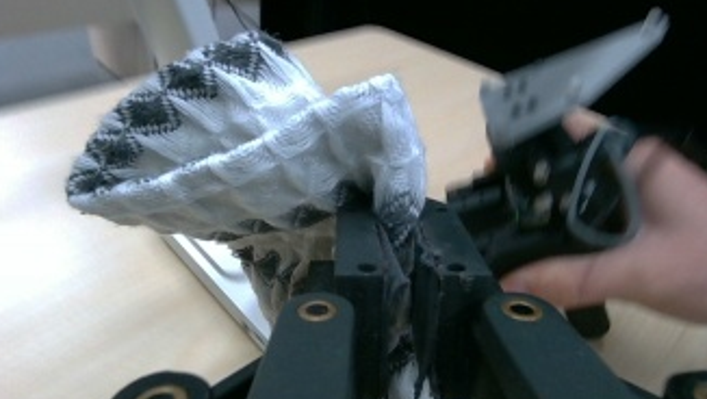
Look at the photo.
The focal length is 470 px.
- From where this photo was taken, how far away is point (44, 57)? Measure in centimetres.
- 205.2 centimetres
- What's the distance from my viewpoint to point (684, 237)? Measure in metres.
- 0.199 metres
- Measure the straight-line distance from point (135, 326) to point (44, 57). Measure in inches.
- 89.6 inches
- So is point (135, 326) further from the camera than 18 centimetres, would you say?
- Yes
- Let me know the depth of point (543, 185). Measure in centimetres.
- 20.2 centimetres
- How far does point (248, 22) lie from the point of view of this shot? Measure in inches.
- 71.8 inches
